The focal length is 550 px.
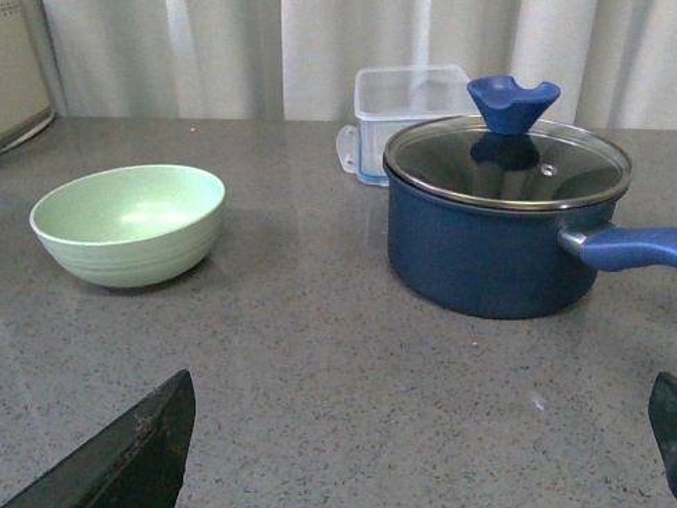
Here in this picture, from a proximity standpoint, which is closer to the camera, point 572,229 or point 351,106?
point 572,229

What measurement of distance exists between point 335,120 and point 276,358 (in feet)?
1.62

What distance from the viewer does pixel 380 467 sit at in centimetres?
27.1

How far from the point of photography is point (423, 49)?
0.70 m

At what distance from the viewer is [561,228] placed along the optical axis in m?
0.33

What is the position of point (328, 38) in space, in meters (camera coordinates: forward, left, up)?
(0.713, 0.013, 0.277)

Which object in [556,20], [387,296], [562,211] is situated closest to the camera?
[562,211]

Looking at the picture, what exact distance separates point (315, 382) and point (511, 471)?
0.12 m

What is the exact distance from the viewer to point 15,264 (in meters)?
0.45

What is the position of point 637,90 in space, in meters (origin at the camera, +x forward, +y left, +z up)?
(0.711, -0.396, 0.216)

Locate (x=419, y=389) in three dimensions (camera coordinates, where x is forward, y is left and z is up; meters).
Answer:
(0.317, -0.047, -0.078)

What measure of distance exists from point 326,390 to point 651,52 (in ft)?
2.09

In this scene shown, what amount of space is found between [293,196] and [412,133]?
16.9 cm

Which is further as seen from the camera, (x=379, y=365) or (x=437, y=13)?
(x=437, y=13)

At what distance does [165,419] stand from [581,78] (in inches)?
29.99

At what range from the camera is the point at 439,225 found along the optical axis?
13.90 inches

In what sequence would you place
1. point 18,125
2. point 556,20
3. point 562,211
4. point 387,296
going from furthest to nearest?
point 18,125, point 556,20, point 387,296, point 562,211

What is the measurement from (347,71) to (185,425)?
27.63 inches

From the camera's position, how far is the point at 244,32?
733 millimetres

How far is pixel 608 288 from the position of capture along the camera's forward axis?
1.309ft

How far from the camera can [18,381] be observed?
33.4 cm

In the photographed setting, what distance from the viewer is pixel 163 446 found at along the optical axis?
0.283 feet
